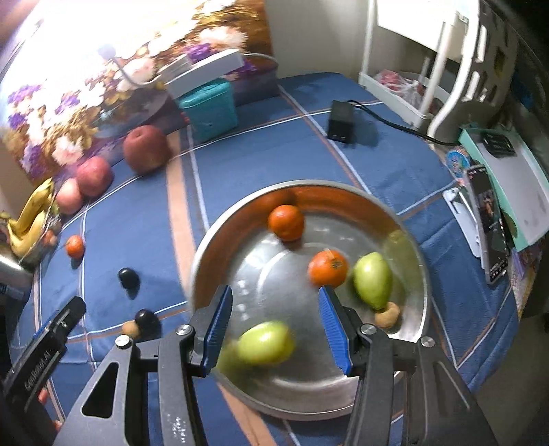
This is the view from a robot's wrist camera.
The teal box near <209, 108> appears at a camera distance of 25.6 cm.
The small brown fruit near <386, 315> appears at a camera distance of 16.7 cm.
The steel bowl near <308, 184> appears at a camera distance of 21.6 cm.
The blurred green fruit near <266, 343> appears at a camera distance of 14.8 cm.
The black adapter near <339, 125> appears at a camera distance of 25.7 cm.
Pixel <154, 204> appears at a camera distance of 26.1 cm.
